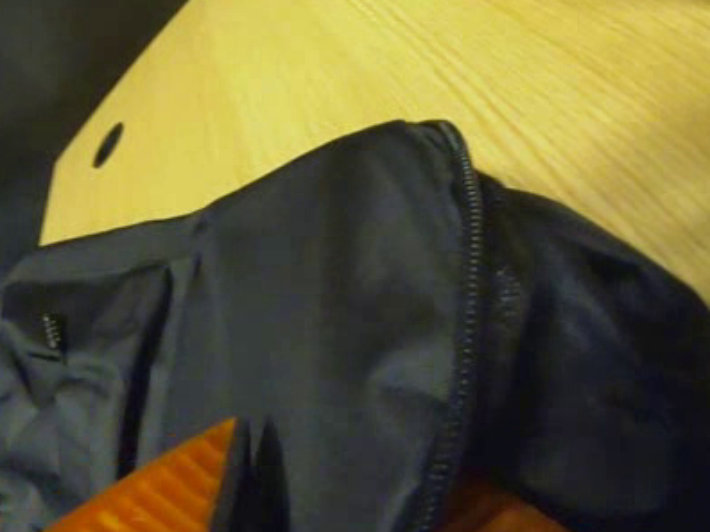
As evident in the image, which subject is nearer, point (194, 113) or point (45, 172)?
point (194, 113)

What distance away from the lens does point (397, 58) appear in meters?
0.299

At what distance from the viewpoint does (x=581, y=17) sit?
22.3cm

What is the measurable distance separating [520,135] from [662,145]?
6.3cm

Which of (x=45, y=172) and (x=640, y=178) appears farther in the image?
(x=45, y=172)

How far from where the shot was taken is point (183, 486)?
10.8 centimetres

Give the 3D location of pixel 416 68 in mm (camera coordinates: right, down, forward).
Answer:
(35, -117, 286)

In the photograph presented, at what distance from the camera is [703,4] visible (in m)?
0.178

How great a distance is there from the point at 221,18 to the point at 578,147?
1.421 feet

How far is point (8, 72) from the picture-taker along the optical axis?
0.575m

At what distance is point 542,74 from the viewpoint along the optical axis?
9.00 inches

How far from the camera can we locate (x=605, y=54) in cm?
20.9

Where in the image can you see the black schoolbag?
[363, 337]

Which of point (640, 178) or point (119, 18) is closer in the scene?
point (640, 178)

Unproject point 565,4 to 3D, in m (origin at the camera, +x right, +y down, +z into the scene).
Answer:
(0.103, -0.135, 0.231)

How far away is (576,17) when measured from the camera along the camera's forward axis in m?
0.225

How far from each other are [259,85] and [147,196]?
0.144 metres

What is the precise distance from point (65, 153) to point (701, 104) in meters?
0.769
